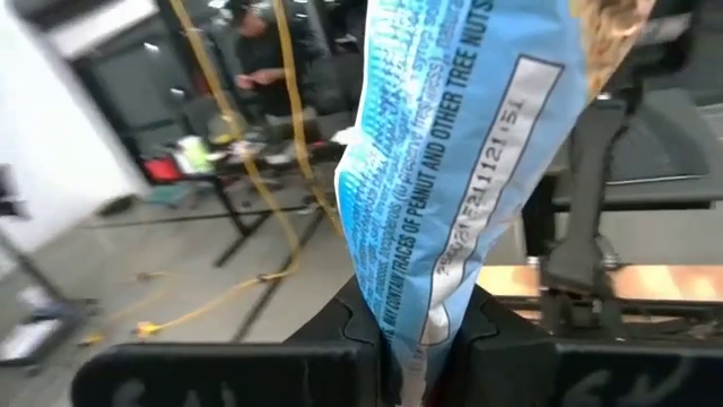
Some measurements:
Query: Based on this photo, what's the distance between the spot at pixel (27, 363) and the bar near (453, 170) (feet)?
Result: 10.8 feet.
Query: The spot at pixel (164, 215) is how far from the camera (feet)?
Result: 13.2 feet.
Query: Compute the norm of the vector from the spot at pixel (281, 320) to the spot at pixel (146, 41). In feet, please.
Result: 11.2 feet.
